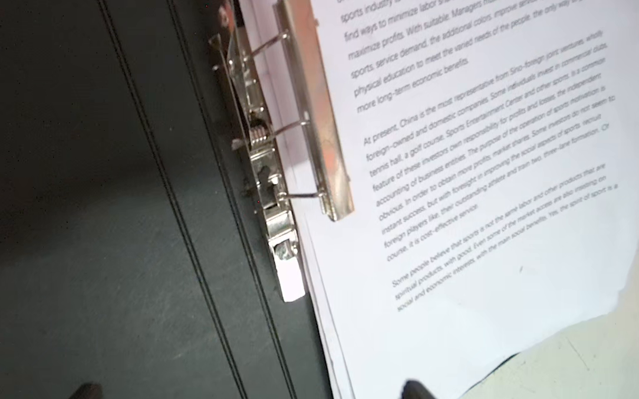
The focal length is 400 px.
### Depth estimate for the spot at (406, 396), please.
0.098 m.

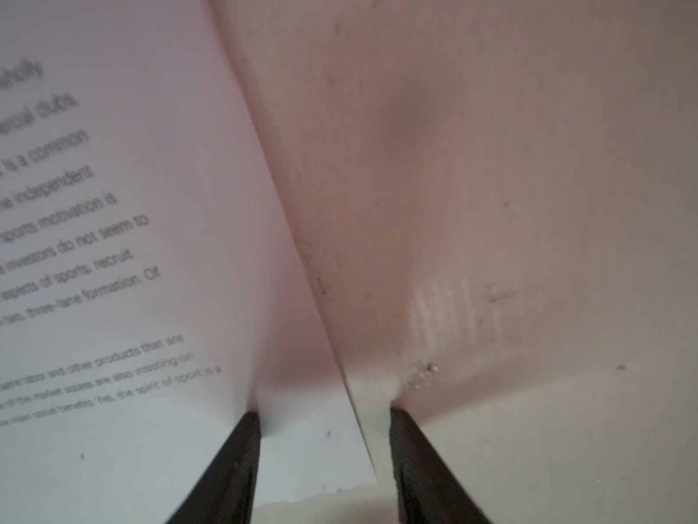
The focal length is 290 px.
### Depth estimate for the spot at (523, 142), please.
0.065 m.

